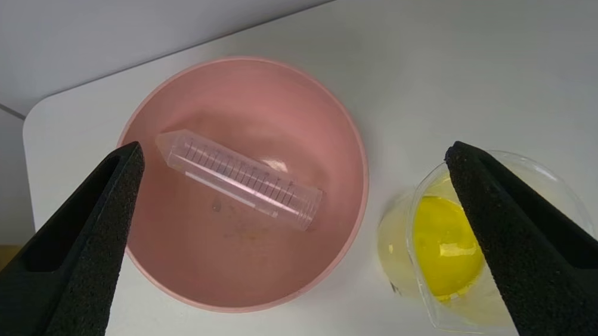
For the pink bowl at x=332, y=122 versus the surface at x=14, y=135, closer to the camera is the pink bowl at x=332, y=122.
